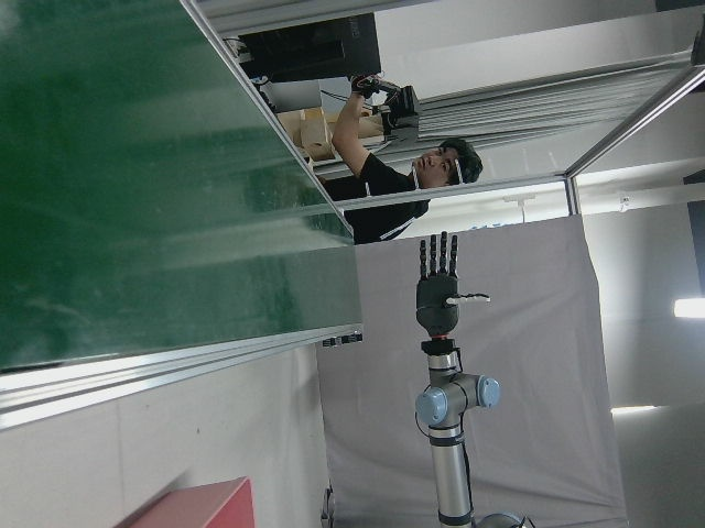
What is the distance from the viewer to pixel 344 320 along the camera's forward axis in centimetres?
110.3

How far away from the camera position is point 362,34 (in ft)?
4.01

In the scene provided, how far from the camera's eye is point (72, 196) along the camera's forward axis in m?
0.22

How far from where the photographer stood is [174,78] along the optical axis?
34.3cm

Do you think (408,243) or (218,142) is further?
(408,243)

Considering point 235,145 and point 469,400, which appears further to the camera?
point 469,400

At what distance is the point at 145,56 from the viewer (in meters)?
0.30

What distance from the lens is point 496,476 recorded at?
5.335 ft

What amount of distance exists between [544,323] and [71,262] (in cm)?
163.1

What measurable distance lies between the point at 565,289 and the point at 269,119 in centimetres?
132.9

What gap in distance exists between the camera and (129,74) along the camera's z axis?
11.02 inches

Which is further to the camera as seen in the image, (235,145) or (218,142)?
(235,145)

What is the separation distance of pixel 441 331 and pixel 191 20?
104.8 cm

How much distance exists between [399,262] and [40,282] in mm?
1555

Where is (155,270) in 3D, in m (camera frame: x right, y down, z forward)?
(-0.111, 0.003, 0.284)

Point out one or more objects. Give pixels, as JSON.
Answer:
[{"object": "person", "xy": [386, 177]}]

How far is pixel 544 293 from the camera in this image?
166.2cm

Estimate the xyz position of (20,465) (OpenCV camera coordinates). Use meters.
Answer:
(-0.286, 0.174, 0.433)
